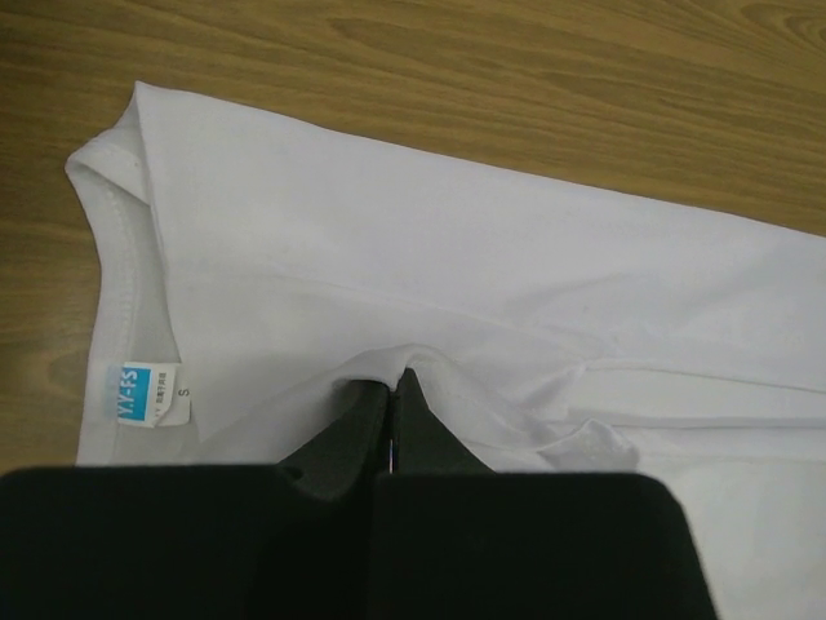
To center the gripper on the white t-shirt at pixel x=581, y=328, go left or right?
right

how far in front of the tool tip is the white t-shirt, along the approach
Measure in metres.
0.079 m

